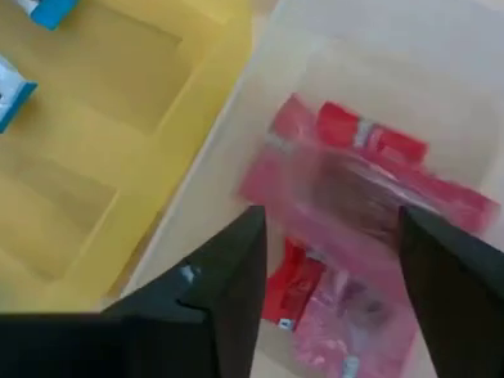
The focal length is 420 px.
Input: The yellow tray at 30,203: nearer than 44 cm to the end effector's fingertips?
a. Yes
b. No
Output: a
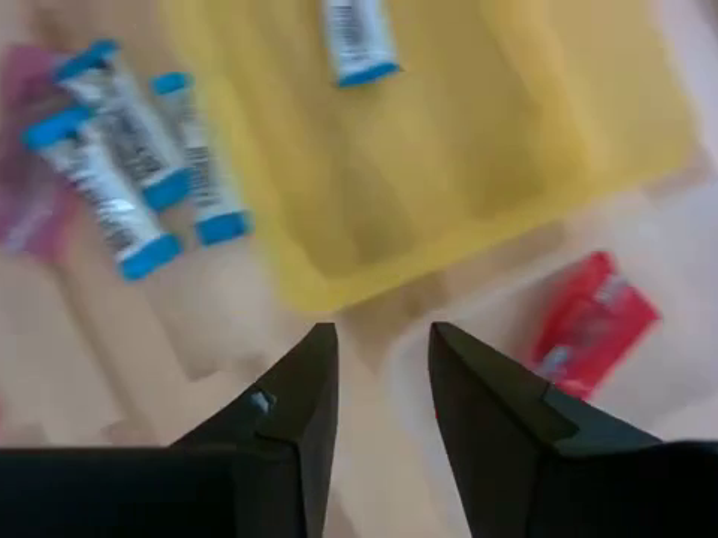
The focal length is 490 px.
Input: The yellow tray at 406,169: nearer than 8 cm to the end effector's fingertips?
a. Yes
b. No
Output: b
